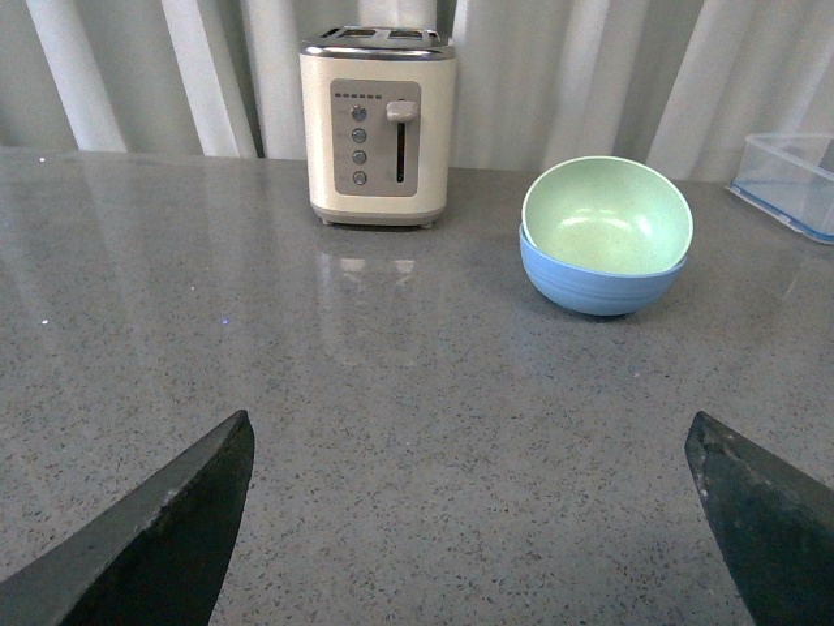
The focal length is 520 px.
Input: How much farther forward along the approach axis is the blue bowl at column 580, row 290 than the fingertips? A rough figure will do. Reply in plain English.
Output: To be level with the blue bowl at column 580, row 290, the gripper must still advance 0.27 meters.
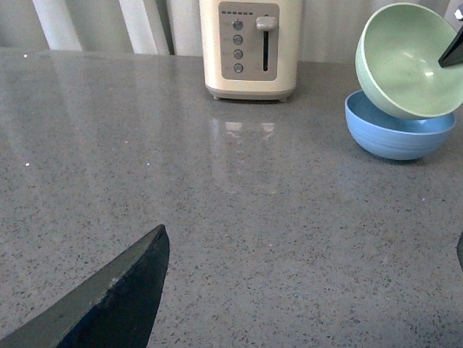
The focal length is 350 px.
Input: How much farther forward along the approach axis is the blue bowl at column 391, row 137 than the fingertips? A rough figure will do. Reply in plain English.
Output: To be level with the blue bowl at column 391, row 137, the gripper must still advance 0.27 meters.
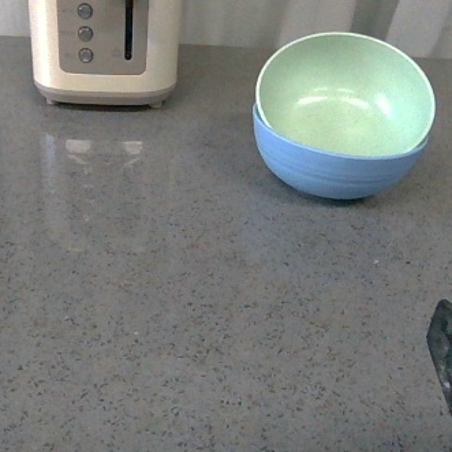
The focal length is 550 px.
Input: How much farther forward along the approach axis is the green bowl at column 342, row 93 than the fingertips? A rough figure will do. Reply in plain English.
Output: To be level with the green bowl at column 342, row 93, the gripper must still advance 0.38 meters.
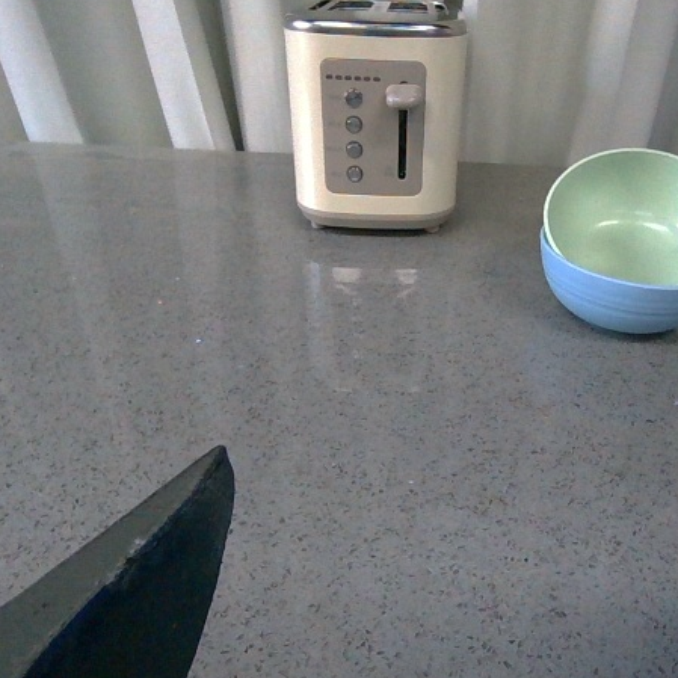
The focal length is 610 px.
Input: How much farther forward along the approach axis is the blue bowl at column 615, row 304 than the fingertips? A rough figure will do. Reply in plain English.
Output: To be level with the blue bowl at column 615, row 304, the gripper must still advance 0.27 meters.
